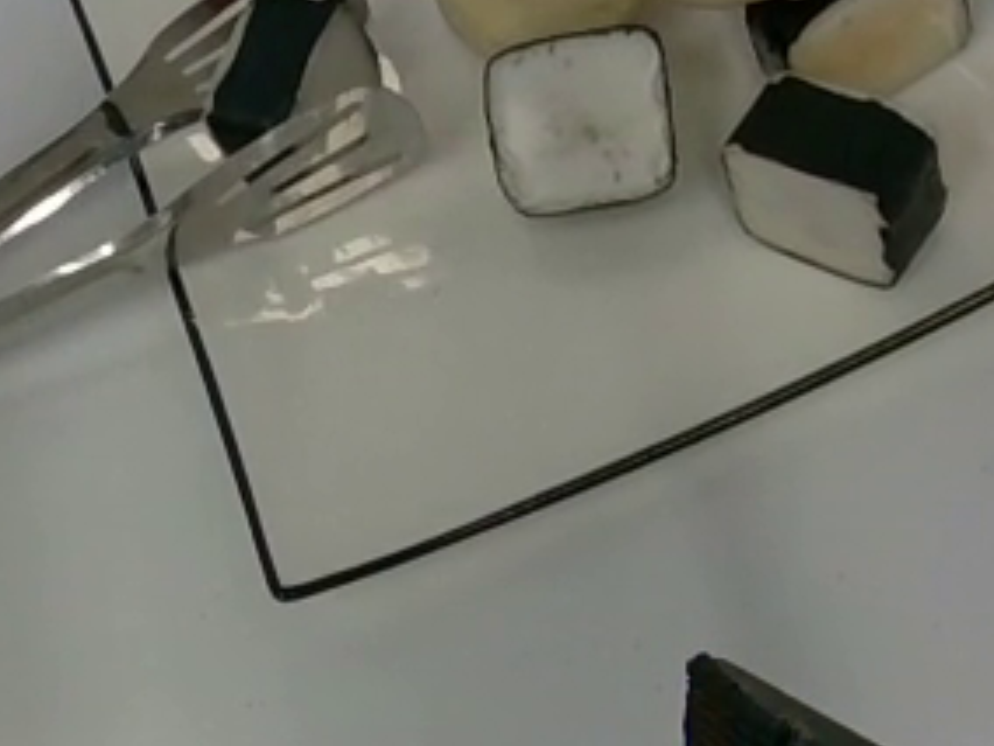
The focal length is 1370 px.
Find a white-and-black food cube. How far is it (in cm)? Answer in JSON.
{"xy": [834, 176], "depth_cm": 28.7}
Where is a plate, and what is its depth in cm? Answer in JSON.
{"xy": [428, 362], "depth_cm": 35.6}
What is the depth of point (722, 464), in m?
0.327
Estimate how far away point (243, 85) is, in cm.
34.2
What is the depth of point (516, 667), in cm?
33.2
